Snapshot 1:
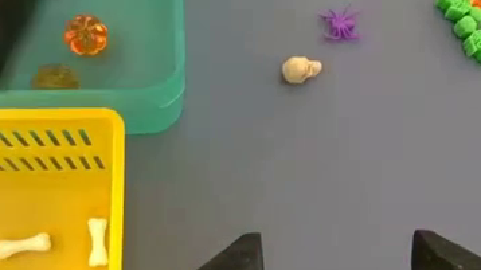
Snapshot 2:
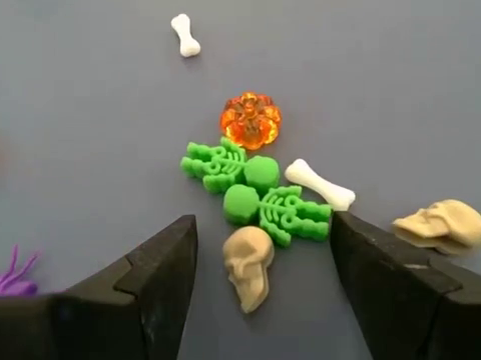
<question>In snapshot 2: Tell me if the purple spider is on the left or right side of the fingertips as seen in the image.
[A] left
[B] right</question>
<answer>A</answer>
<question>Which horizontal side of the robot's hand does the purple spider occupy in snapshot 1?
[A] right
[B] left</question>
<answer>A</answer>
